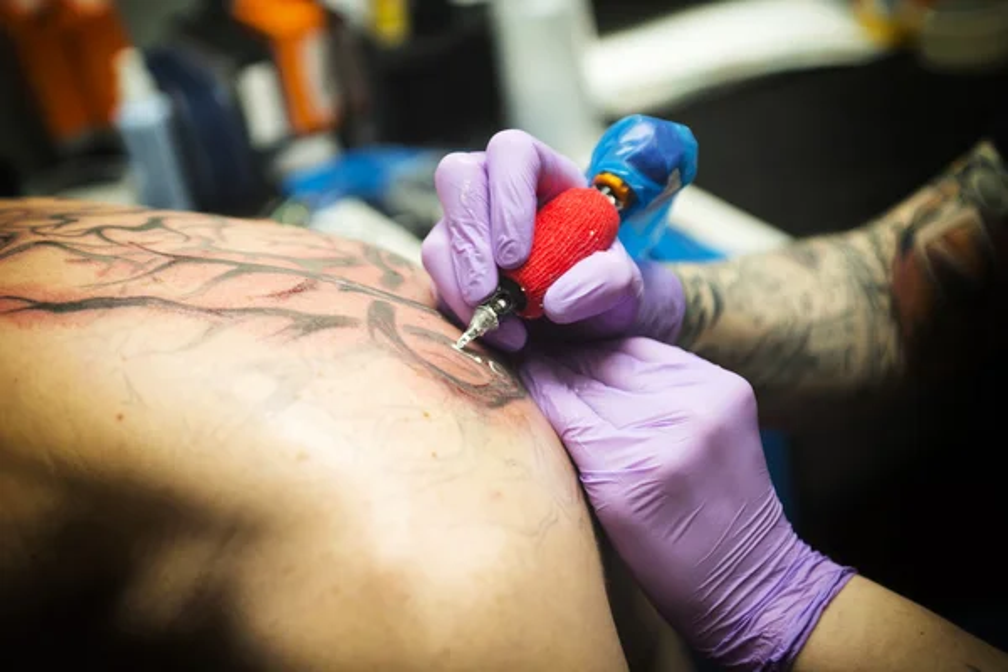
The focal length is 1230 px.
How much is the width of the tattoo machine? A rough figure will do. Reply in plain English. The width of the tattoo machine is 0.04 meters.
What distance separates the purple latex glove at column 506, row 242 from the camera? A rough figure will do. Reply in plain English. The depth of the purple latex glove at column 506, row 242 is 0.46 meters.
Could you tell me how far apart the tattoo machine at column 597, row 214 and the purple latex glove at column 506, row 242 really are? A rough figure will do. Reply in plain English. As the crow flies, the tattoo machine at column 597, row 214 to the purple latex glove at column 506, row 242 is 0.04 meters.
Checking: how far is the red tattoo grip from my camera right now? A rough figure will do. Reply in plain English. The estimated depth of the red tattoo grip from the camera is 0.45 meters.
